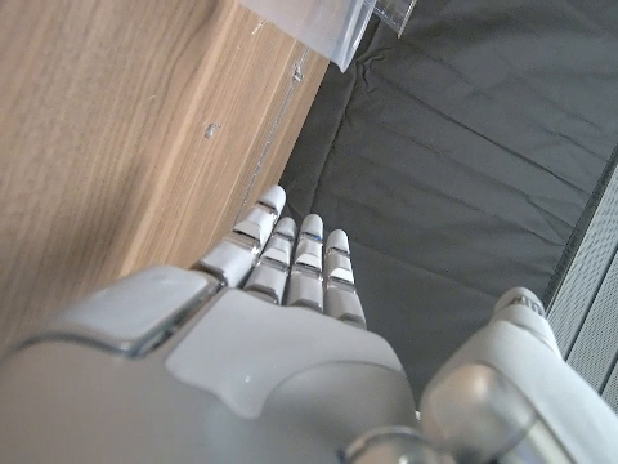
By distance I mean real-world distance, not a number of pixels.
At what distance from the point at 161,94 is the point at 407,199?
26.44 inches

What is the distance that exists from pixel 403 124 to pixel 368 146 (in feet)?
0.352

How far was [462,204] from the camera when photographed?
0.758 metres

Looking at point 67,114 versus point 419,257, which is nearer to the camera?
point 67,114

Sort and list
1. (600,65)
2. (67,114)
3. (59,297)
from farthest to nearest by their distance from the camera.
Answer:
(600,65) → (59,297) → (67,114)

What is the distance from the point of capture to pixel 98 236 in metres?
0.192

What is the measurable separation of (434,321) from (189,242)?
2.339ft

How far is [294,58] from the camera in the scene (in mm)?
426

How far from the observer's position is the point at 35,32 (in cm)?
11.6

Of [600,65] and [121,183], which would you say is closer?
[121,183]

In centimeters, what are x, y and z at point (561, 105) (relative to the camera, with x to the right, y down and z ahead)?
(70.8, -32.9, 72.8)

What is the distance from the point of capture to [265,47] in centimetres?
31.1

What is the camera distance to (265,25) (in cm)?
28.9

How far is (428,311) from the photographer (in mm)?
789

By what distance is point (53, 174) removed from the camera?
5.74 inches

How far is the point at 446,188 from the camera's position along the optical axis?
754 mm

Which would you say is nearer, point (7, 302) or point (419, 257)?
point (7, 302)

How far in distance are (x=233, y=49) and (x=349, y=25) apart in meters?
0.133

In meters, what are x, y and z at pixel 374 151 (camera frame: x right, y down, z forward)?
(0.175, -0.196, 0.747)

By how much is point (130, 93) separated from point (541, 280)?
1.021 m

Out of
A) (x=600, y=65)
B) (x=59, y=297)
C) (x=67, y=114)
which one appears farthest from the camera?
(x=600, y=65)

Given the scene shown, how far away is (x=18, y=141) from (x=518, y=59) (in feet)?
3.224

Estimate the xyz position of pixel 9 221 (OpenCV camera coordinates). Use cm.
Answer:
(-12.3, -0.4, 13.6)
